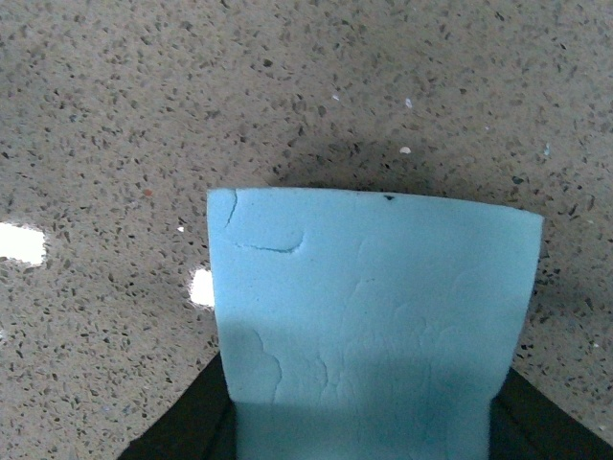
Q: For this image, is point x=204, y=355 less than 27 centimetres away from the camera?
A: Yes
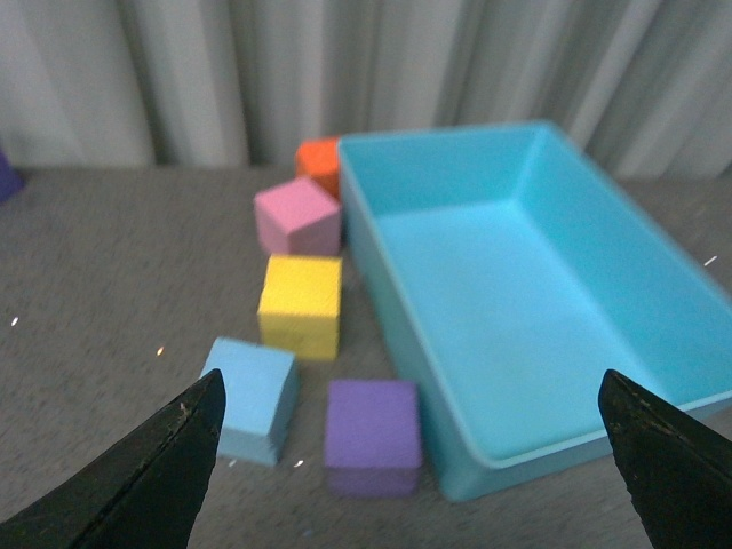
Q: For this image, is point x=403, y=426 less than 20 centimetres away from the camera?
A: No
